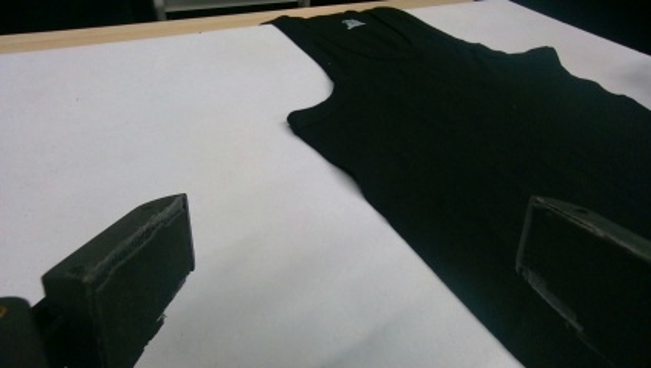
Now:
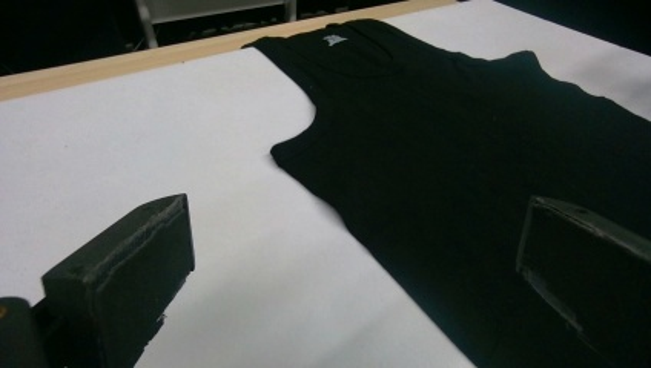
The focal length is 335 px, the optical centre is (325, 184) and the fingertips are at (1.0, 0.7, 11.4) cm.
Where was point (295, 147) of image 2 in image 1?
[312, 116]
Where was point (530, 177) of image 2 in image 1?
[549, 162]
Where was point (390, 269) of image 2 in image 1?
[410, 240]
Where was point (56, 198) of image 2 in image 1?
[65, 147]
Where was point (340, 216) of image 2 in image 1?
[357, 185]
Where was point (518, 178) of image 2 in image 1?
[537, 162]
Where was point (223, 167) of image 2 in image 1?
[238, 131]
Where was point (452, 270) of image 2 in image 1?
[472, 245]
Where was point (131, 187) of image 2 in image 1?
[143, 142]
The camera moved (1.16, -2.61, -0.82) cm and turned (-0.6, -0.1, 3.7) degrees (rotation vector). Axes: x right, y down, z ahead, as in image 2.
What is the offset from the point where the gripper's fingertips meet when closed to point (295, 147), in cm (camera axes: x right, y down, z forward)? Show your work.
Match in image 1: (312, 116)
Lens distortion: small
Without the rotation = (312, 116) rotated by (0.6, 0.1, -3.7) degrees = (308, 113)
Parallax in y = 113 - 147 = -34 px
Pixels from centre = 113 - 184 = -71 px
Depth = (focal length × move down - pixels from centre × move ahead) / parallax = (335 × (-2.61) - (-71) × (-0.82)) / (-34) = (-874.35 - 58.22) / (-34) = -932.57 / (-34) = 27.4 cm
Right of the camera = (x - centre x) × depth / focal length = (295 - 325) × 27.4 / 335 = -2.5 cm
Down from the camera = (y - centre y) × depth / focal length = (147 - 184) × 27.4 / 335 = -3.0 cm
Offset = (right, down, depth) - fingertips = (-2.5, -3.0, 27.4) - (1.0, 0.7, 11.4) = (-3.5, -3.7, 16.0) cm
Would closing now pinch that exact spot? no
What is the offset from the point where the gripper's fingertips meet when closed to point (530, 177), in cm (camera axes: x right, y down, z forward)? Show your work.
Match in image 1: (549, 162)
Lens distortion: small
Without the rotation = (549, 162) rotated by (0.6, 0.1, -3.7) degrees = (548, 144)
Parallax in y = 144 - 177 = -33 px
Pixels from centre = 144 - 184 = -40 px
Depth = (focal length × move down - pixels from centre × move ahead) / parallax = (335 × (-2.61) - (-40) × (-0.82)) / (-33) = (-874.35 - 32.8) / (-33) = -907.15 / (-33) = 27.5 cm
Right of the camera ≈ 17.0 cm
Down from the camera ≈ -0.6 cm
Offset = (right, down, depth) - fingertips = (17.0, -0.6, 27.5) - (1.0, 0.7, 11.4) = (16.0, -1.3, 16.1) cm
Would closing now pinch that exact spot? no
